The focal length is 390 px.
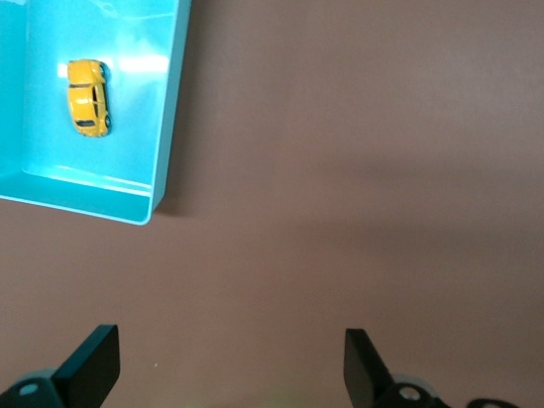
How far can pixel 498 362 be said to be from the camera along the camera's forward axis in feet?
2.138

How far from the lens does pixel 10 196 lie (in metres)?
0.481

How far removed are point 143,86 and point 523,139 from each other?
55.1cm

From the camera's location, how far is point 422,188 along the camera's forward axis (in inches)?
22.79

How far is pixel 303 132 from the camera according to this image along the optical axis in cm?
55.7

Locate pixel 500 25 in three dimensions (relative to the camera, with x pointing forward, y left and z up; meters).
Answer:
(0.526, -0.308, 0.241)

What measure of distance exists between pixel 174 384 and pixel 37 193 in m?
0.391

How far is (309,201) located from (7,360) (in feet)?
1.934

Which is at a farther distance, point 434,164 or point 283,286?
point 283,286

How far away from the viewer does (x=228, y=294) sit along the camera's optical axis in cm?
61.7

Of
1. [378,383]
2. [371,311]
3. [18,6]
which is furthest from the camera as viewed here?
[371,311]

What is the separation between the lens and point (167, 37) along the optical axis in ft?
1.723

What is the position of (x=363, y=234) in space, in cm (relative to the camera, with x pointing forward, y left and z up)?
(59.5, -13.9, -4.6)

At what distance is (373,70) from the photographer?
538 millimetres

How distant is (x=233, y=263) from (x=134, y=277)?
163 millimetres

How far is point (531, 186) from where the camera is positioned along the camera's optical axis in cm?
58.0

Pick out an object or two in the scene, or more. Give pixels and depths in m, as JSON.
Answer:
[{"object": "bin", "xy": [165, 102], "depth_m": 0.463}]

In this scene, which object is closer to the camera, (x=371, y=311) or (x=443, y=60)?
(x=443, y=60)
